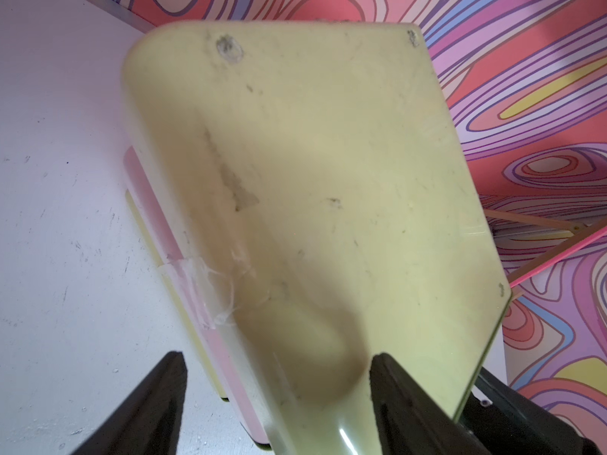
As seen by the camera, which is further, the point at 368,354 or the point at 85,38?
the point at 85,38

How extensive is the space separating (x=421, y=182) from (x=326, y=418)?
124 millimetres

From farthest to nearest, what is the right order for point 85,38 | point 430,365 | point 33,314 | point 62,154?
point 85,38, point 62,154, point 33,314, point 430,365

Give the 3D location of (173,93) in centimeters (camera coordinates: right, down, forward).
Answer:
(-4.2, -4.0, 7.7)

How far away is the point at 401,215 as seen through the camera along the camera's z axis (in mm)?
137

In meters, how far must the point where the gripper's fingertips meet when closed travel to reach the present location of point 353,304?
0.036

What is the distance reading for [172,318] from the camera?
262 millimetres

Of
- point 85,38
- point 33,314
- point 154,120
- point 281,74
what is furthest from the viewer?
point 85,38

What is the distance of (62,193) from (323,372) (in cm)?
28.1

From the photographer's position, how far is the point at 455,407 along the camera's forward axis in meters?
0.141

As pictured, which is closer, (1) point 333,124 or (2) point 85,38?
(1) point 333,124

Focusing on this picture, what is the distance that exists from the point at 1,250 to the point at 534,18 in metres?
0.572

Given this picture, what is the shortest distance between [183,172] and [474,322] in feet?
0.604

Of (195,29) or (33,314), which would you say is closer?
(195,29)

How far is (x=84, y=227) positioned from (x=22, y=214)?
0.150 ft

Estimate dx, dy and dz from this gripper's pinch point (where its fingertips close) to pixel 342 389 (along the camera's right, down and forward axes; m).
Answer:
(0.022, 0.009, 0.004)

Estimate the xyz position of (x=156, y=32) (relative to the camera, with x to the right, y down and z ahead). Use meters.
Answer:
(-0.048, -0.060, 0.079)

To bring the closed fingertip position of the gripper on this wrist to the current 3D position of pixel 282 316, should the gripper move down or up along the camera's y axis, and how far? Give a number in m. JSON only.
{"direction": "up", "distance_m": 0.020}

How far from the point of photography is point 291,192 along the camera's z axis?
0.325 feet

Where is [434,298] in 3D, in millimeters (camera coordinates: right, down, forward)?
(70, 36, 144)

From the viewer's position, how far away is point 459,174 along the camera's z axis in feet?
0.613

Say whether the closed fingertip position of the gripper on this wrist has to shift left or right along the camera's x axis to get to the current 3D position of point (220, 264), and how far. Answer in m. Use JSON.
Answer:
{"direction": "left", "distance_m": 0.020}

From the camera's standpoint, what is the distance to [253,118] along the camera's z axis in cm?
9.3

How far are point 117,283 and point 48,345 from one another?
67mm

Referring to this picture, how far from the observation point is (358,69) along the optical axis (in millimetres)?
133

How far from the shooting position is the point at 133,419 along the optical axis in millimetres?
62

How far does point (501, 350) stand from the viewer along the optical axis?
26.70 inches
